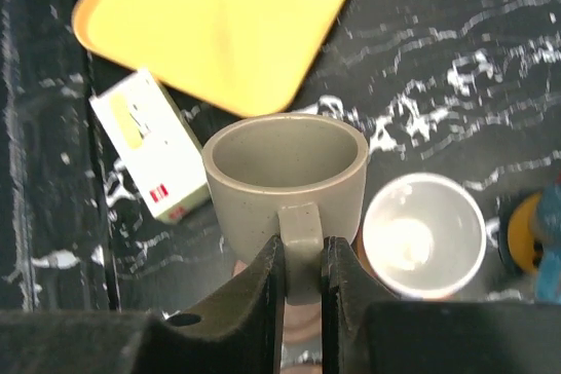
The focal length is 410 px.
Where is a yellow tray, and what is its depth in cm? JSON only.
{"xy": [227, 24], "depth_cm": 36.4}
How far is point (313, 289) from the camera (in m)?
0.141
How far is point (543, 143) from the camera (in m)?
0.328
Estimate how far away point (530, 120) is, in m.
0.332
